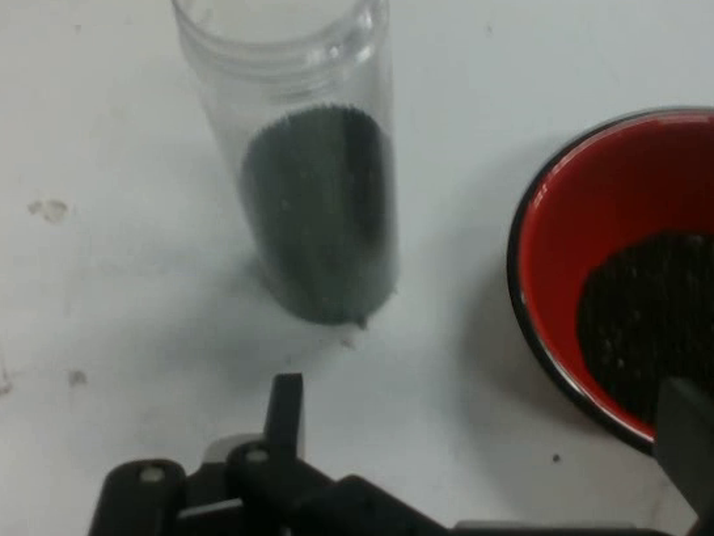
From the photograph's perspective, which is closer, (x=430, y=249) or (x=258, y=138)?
(x=258, y=138)

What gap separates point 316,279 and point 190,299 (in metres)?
0.082

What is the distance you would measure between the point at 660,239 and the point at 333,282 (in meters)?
0.151

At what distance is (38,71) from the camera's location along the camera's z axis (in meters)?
0.450

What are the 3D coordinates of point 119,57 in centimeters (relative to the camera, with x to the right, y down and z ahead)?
(-13.6, -12.1, 45.2)

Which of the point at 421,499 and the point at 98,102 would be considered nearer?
the point at 421,499

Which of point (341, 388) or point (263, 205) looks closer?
point (263, 205)

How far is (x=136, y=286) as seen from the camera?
0.383 meters

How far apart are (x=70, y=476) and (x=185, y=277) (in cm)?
10.3

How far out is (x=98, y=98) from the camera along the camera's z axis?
43.8 centimetres

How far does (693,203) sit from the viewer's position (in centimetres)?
35.4

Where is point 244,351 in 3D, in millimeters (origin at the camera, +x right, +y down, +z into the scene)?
(-52, 39, 364)

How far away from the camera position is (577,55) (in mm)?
432

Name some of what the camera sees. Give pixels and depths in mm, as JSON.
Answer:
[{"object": "jar", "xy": [298, 138], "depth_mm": 247}]

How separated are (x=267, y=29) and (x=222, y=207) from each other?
0.166m

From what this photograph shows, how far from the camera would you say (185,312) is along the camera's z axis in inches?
14.77

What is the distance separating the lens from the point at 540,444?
0.337 metres

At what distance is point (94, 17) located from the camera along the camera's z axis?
1.531ft
